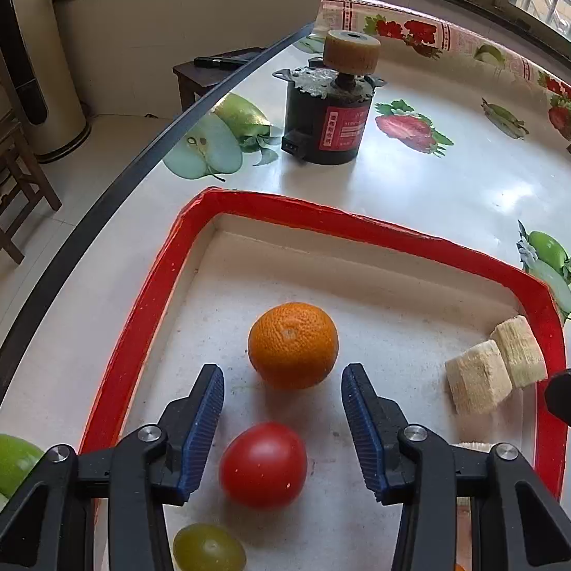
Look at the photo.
Prompt: Which way, left or right in the image, would the orange @ (293, 343) be shoved if the green grape @ (207, 552) were pushed straight into it?
Response: right

Prompt: Counting the orange @ (293, 343) and the green grape @ (207, 552), how many lie further left in the image than the green grape @ (207, 552): one or none?
Response: none

